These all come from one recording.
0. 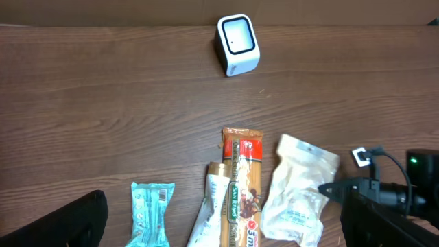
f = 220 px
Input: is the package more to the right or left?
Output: right
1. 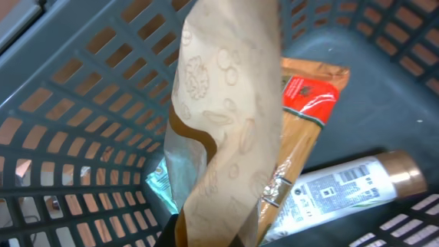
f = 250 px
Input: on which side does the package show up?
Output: right
